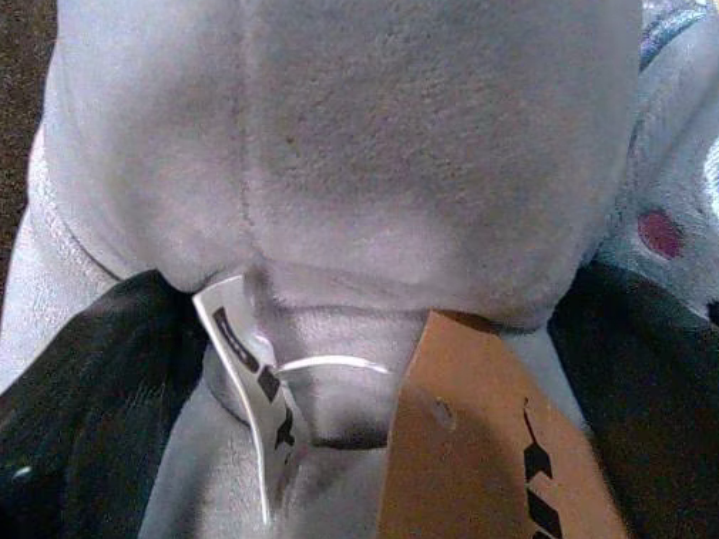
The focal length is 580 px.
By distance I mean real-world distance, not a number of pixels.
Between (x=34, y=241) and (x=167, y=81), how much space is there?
0.189 ft

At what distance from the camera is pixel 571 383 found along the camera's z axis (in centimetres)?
9.7

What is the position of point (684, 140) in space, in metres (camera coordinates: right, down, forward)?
(0.054, -0.022, 0.098)

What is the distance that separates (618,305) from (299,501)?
53 millimetres

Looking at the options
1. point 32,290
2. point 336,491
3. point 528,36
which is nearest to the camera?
point 528,36

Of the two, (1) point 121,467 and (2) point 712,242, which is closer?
(1) point 121,467

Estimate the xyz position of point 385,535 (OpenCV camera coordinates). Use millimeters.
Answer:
(3, 28, 63)

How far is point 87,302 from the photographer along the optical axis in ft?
0.32

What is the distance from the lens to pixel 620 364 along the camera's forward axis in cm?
8.5

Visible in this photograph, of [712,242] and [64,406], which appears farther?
[712,242]

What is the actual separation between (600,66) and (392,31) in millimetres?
26

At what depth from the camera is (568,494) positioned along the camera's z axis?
0.262 feet

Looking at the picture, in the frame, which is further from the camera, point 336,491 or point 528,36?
point 336,491

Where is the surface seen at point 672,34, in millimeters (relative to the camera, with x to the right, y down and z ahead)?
(52, -39, 97)

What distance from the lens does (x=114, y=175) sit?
7.3cm

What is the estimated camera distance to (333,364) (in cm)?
8.5

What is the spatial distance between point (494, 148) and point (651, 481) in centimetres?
5.1

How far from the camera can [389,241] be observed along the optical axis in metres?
0.07

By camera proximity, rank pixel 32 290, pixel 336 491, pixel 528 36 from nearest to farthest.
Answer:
pixel 528 36, pixel 336 491, pixel 32 290

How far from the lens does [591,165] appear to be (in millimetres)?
70

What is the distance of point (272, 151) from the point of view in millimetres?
64
